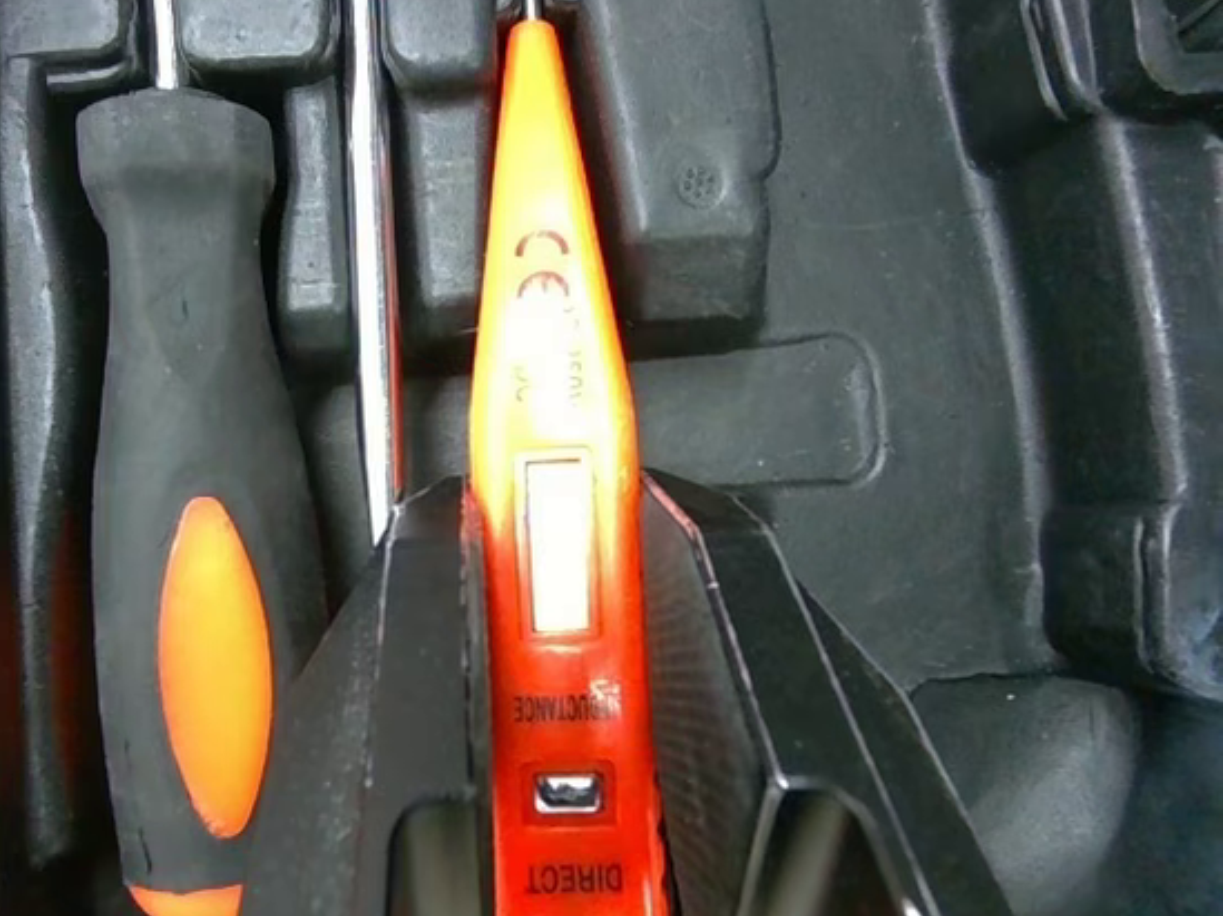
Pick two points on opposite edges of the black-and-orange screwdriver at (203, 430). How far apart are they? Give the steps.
Real span ≈ 2.0 cm
Opposite edges: (102, 434), (296, 427)
Span in pixels = √((296 - 102)² + (434 - 427)²) = 194 px
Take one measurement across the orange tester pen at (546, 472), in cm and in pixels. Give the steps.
Real span ≈ 1.7 cm
Opposite edges: (470, 476), (637, 468)
Span in pixels = √((637 - 470)² + (476 - 468)²) = 167 px
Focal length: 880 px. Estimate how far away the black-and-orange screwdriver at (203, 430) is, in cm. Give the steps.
Depth = focal length × real span / span in pixels = 880 × 2.0 / 194 = 9.1 cm
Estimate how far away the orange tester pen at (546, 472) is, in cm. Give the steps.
Depth = focal length × real span / span in pixels = 880 × 1.7 / 167 = 9.0 cm
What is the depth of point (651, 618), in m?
0.087
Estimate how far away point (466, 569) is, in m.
0.075
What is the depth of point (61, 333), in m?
0.099
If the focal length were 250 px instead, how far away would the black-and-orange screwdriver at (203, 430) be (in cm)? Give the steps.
Depth = focal length × real span / span in pixels = 250 × 2.0 / 194 = 2.6 cm
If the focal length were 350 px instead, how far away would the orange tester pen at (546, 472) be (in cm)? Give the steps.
Depth = focal length × real span / span in pixels = 350 × 1.7 / 167 = 3.6 cm
